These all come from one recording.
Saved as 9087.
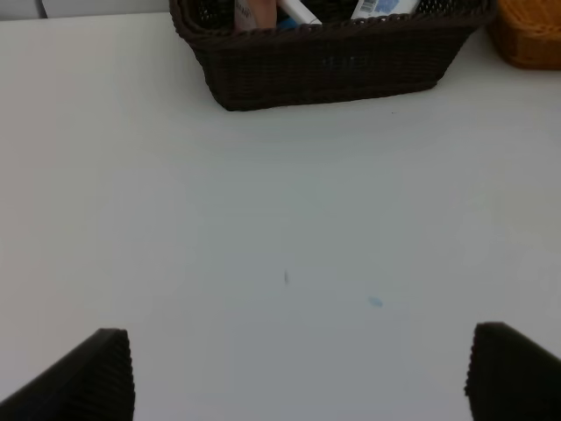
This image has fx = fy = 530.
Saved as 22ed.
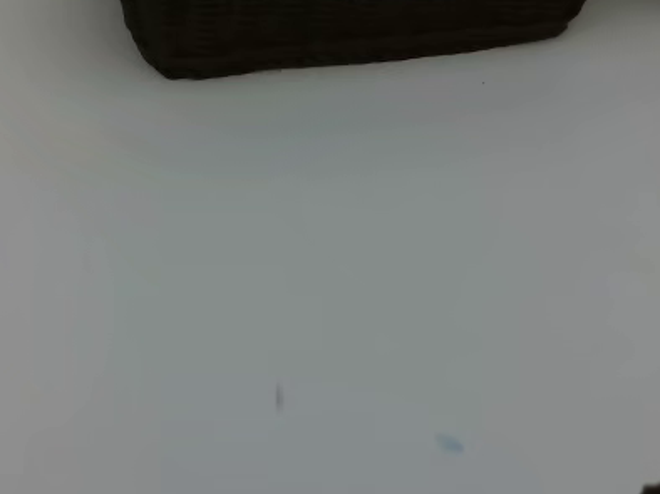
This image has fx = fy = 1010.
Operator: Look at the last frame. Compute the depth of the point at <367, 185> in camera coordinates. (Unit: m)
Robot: 0.464 meters
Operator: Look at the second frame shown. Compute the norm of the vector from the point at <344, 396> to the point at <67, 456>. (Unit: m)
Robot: 0.106 meters
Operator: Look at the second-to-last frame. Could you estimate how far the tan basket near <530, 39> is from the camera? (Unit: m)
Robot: 0.518 meters
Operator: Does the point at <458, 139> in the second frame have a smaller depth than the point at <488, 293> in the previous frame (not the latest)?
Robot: no
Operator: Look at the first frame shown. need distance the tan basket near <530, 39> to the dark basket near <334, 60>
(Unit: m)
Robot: 0.206 meters
